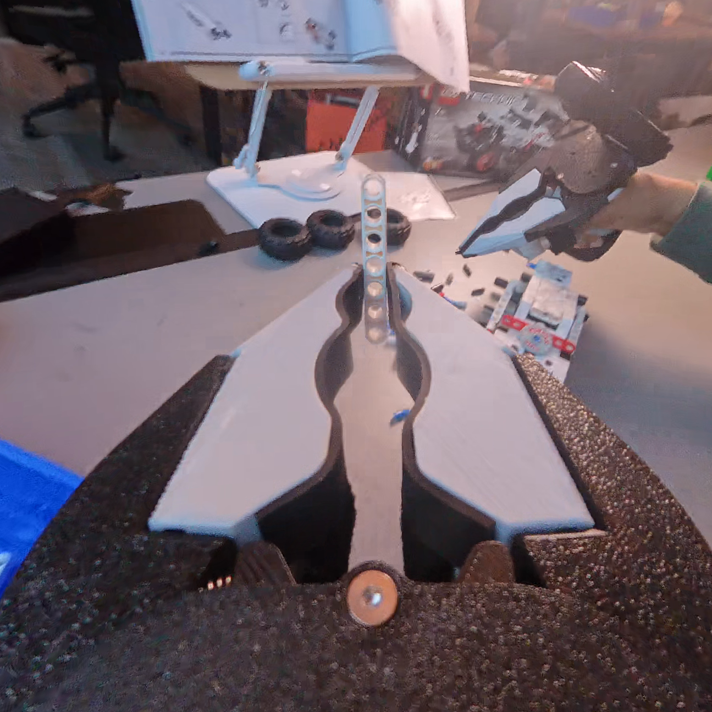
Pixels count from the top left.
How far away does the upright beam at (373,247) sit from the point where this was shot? 5.2 inches.
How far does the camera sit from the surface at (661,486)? 2.7 inches.
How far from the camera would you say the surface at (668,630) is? 2.1 inches.
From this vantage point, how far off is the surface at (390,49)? 16.4 inches.
